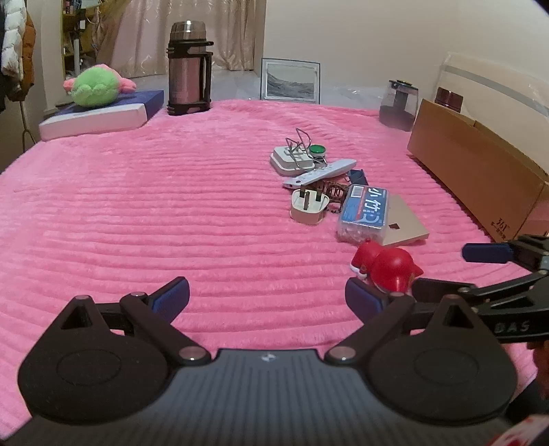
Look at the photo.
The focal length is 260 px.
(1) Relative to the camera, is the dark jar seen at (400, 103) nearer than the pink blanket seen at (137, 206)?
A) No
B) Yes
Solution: A)
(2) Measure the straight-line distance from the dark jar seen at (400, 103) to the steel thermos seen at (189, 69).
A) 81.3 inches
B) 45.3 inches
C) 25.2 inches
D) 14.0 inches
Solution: C)
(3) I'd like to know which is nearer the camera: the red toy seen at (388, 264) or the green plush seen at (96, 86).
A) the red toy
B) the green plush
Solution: A)
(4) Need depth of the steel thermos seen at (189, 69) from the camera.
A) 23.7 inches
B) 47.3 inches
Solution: A)
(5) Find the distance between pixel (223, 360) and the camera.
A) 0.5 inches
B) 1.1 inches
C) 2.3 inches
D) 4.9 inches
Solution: C)
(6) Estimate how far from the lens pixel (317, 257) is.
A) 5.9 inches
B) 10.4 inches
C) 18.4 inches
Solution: B)
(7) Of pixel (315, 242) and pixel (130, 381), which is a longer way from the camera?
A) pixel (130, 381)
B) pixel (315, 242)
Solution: B)
